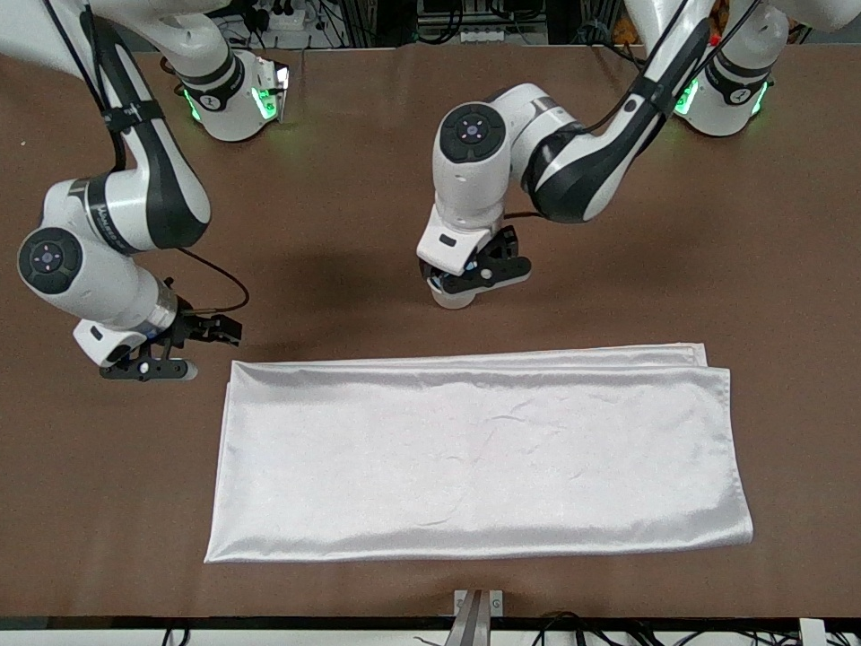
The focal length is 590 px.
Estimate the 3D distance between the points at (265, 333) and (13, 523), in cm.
52.3
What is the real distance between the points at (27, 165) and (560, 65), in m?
1.175
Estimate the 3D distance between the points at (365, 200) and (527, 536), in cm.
72.4
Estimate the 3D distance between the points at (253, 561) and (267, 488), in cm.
11.8
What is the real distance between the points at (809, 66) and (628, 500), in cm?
104.5
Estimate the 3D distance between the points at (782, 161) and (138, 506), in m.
1.407
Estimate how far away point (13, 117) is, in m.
1.314
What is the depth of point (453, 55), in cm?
134.0
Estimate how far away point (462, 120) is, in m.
0.608
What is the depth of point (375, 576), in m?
0.976
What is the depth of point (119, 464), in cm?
105.1
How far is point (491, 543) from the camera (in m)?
0.980
